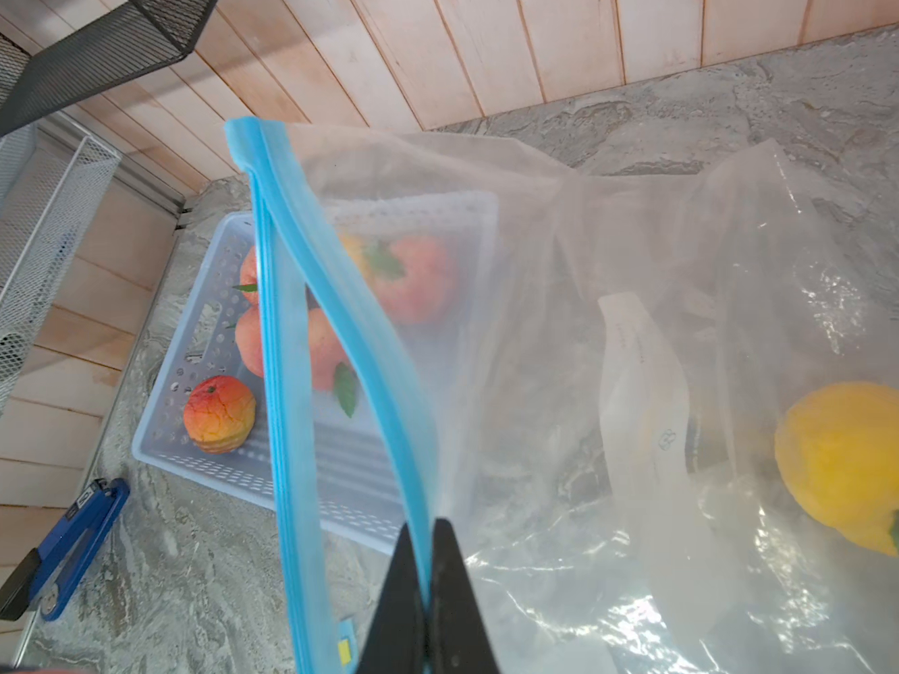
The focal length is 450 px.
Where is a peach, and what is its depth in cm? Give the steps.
Position in the image: (220, 410)
Edges: (188, 399), (250, 430)
Span in pixels = √((250 − 188)² + (430 − 399)²) = 69 px
Real span ≈ 6.7 cm
Distance = focal length × real span ÷ span in pixels = 450 × 6.7 ÷ 69 = 43.7 cm
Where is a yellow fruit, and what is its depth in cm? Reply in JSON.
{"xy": [872, 455], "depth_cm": 24.8}
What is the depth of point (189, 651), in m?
0.430
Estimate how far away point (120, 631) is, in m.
0.478
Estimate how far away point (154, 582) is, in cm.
48.2
